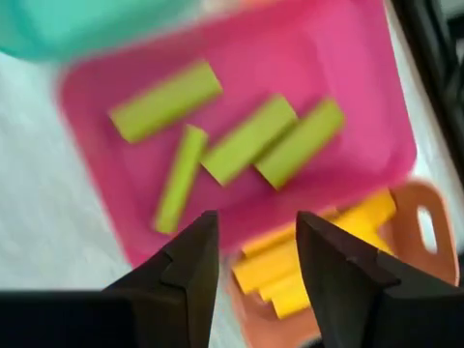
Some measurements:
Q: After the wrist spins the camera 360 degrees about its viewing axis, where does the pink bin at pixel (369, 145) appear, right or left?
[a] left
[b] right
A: b
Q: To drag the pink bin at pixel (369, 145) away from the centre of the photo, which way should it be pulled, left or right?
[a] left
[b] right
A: b
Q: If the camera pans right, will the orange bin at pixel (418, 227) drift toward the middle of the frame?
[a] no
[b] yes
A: b
